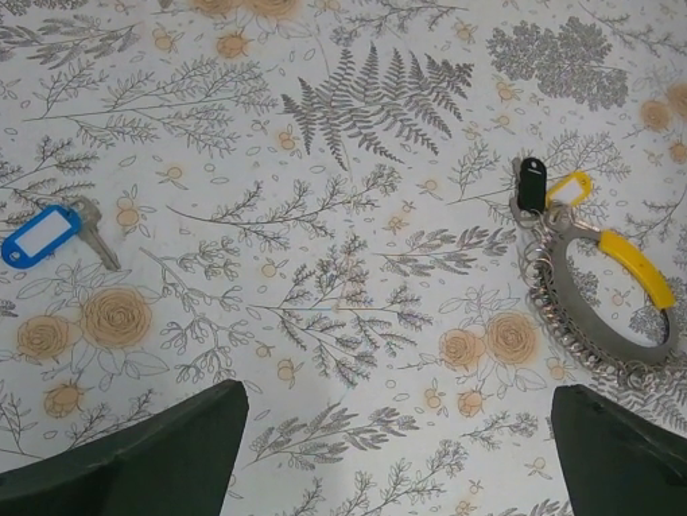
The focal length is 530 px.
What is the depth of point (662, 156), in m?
0.45
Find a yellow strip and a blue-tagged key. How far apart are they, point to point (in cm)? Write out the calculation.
Yellow strip: at (614, 245), depth: about 41.1 cm
Blue-tagged key: at (54, 225), depth: about 31.7 cm
Difference in the image plane: about 37.9 cm
Depth difference = 41.1 - 31.7 = 9.4 cm
Total distance = sqrt(difference in the image plane^2 + depth difference^2) = sqrt(37.9^2 + 9.4^2) = 39.0 cm
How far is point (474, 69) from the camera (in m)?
0.42
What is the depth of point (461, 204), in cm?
39.2
